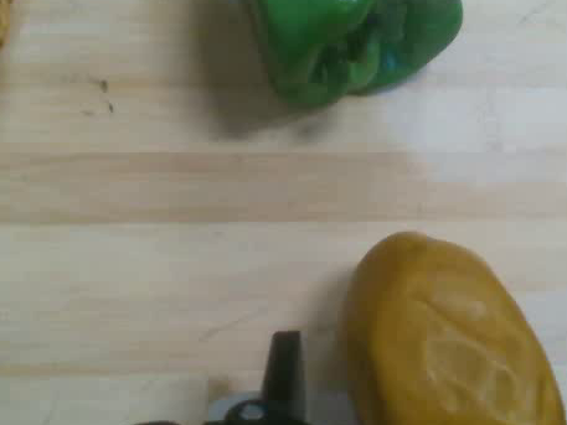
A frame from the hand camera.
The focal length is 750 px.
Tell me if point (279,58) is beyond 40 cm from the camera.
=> No.
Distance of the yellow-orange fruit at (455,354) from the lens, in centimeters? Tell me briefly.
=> The yellow-orange fruit at (455,354) sits 18.0 cm from the camera.
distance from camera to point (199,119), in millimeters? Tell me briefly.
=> From the viewpoint of this photo, point (199,119) is 259 mm away.
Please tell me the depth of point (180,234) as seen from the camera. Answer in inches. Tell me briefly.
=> From where the picture was taken, point (180,234) is about 9.8 in away.
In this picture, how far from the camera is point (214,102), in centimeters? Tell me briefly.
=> The range from the camera to point (214,102) is 26.1 cm.
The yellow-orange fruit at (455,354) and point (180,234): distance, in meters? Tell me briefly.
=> A string stretched from the yellow-orange fruit at (455,354) to point (180,234) would measure 0.106 m.
